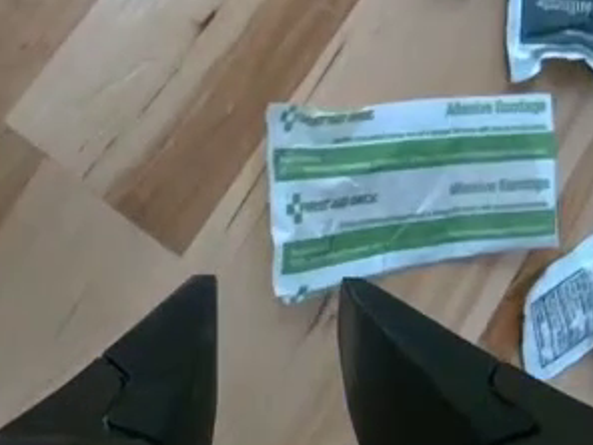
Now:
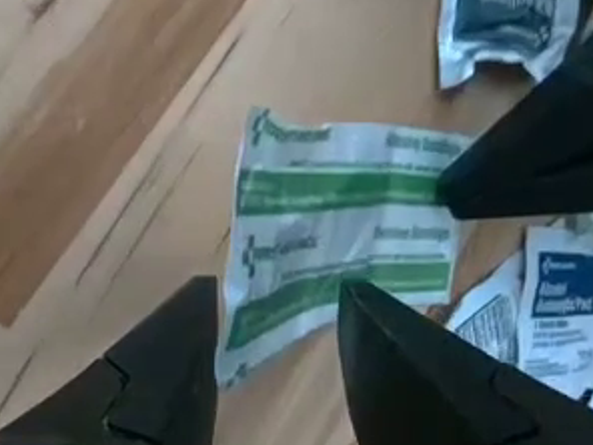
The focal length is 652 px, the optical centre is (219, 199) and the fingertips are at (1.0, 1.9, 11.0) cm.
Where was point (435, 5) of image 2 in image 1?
[502, 14]
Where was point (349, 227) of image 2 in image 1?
[416, 184]
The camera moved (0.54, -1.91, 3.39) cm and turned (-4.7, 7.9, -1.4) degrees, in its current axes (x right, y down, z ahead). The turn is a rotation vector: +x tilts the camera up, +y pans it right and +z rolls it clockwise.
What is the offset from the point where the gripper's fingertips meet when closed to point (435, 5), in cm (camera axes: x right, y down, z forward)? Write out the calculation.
Same point in image 1: (502, 14)
Lens distortion: small
Corrected for the turn = (502, 14) rotated by (4.7, -7.9, 1.4) degrees = (411, -29)
Shift in y = -29 - 5 = -34 px
Pixels from centre = -29 - 199 = -228 px
Depth = (focal length * move down - pixels from centre * move ahead) / shift = (652 * (-1.91) - (-228) * 3.39) / (-34) = (-1245.32 - (-772.92)) / (-34) = -472.4 / (-34) = 13.9 cm
Right of the camera = (x - centre x) * depth / focal length = (435 - 219) * 13.9 / 652 = 4.6 cm
Down from the camera = (y - centre y) * depth / focal length = (5 - 199) * 13.9 / 652 = -4.1 cm
Offset = (right, down, depth) - fingertips = (4.6, -4.1, 13.9) - (1.0, 1.9, 11.0) = (3.6, -6.0, 2.9) cm
Between the fingers? no
